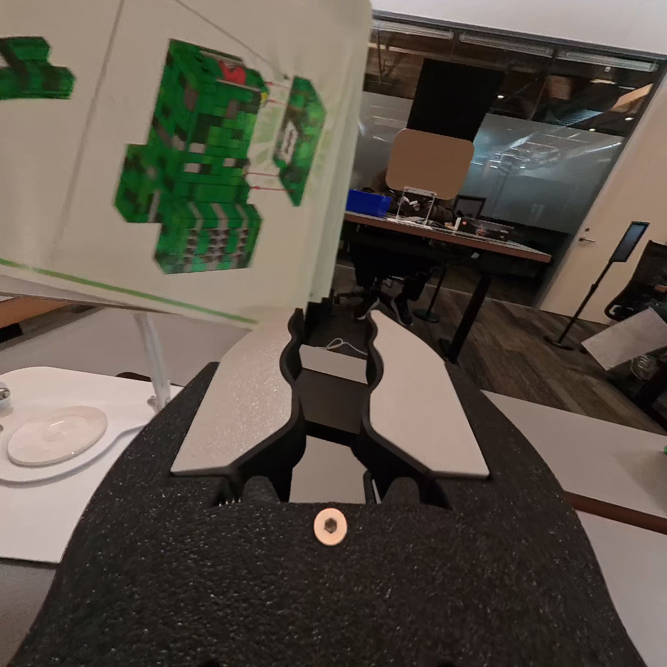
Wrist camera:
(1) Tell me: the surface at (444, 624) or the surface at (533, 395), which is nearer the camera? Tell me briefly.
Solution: The surface at (444, 624) is the nearer one.
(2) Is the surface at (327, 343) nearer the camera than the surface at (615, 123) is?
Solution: yes
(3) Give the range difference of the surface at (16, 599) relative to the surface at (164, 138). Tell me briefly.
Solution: Approximately 3.8 centimeters.
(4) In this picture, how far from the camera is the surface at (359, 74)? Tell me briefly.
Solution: The surface at (359, 74) sits about 17.0 centimeters away.
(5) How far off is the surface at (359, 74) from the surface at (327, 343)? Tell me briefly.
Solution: Approximately 168.8 centimeters.
